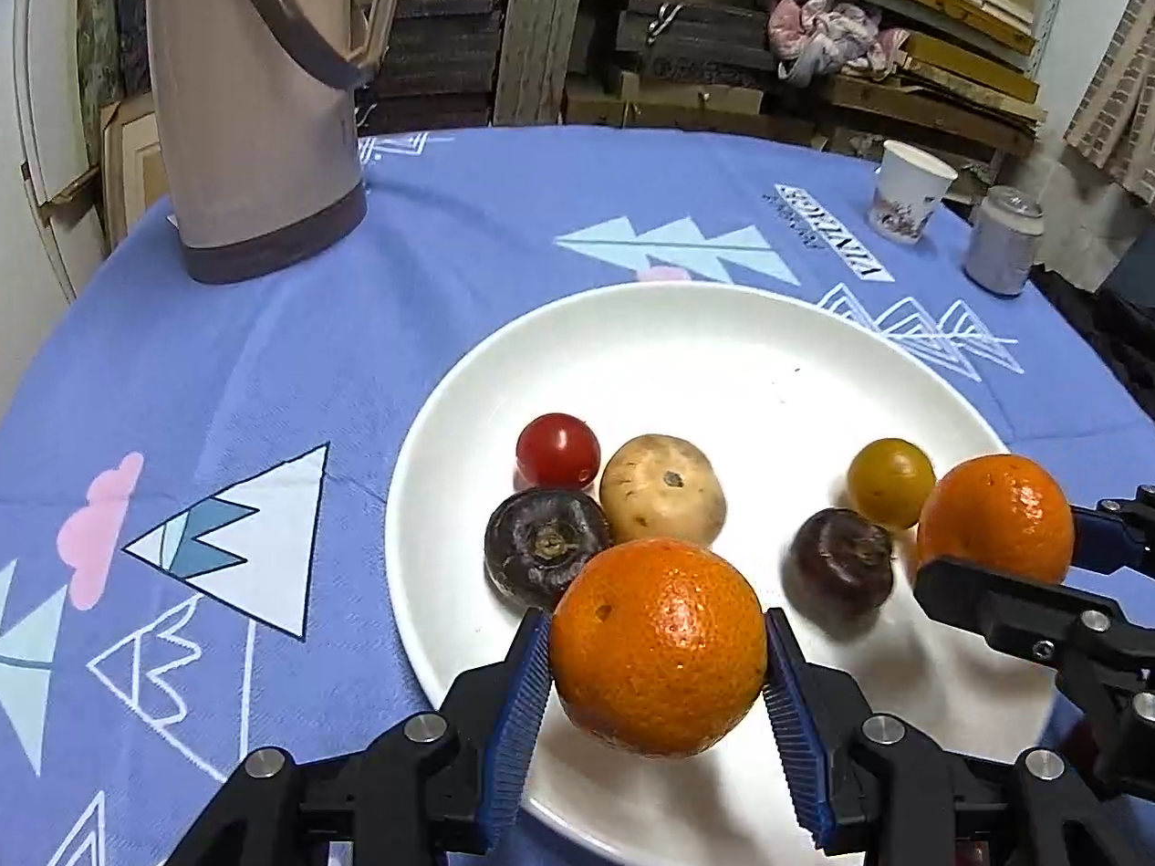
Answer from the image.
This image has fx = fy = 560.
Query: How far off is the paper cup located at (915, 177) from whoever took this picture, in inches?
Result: Depth: 16.0 in.
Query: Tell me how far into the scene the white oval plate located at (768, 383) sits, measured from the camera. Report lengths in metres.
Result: Estimated at 0.271 m.
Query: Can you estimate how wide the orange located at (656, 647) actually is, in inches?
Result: My estimate is 1.7 in.
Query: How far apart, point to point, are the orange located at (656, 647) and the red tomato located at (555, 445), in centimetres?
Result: I get 10.9 cm.
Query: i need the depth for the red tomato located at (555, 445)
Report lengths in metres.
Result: It's 0.191 m away.
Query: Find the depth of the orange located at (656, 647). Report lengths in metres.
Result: Looks like 0.097 m.
